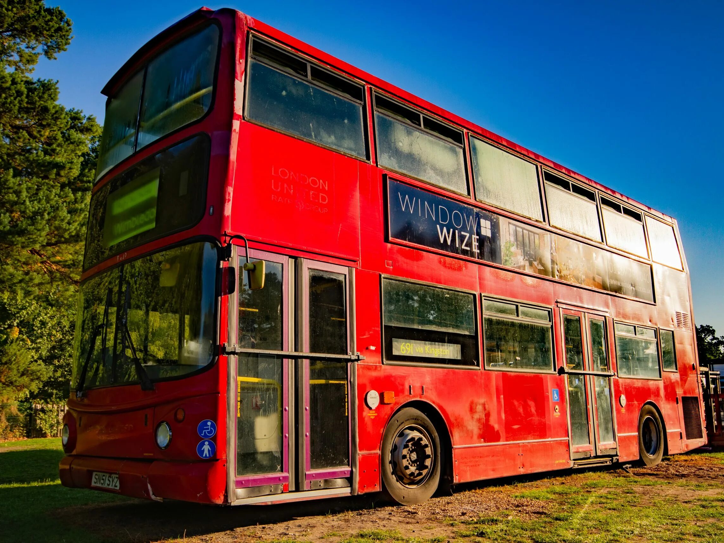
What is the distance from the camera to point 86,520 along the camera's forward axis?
6950 mm

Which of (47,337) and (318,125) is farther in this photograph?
(47,337)

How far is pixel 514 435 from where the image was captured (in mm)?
9099

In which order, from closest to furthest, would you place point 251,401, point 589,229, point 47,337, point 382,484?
1. point 251,401
2. point 382,484
3. point 589,229
4. point 47,337

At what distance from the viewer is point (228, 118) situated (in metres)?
6.25

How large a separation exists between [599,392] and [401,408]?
16.6ft

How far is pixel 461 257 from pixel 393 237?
1.37 metres

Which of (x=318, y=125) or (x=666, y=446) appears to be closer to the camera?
(x=318, y=125)

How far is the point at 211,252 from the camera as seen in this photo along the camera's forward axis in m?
5.89

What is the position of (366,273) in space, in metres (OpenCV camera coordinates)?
(0.05, 0.02, 7.42)

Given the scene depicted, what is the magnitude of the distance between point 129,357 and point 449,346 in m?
3.93

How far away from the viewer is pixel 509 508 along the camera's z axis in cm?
743

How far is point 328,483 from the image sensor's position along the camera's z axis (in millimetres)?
6484

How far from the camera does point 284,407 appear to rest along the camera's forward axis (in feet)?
20.3

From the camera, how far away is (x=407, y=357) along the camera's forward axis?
772 cm

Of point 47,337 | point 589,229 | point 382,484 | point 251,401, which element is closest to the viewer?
point 251,401

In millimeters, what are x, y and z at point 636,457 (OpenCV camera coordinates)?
(5012, 3393, 11802)

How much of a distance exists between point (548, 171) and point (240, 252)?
22.4ft

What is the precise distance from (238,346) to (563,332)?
635cm

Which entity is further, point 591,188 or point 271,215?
point 591,188

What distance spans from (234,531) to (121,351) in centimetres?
212

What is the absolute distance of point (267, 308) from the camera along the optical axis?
624cm

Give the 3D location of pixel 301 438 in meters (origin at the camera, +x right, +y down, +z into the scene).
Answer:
(-0.59, 1.63, 6.28)
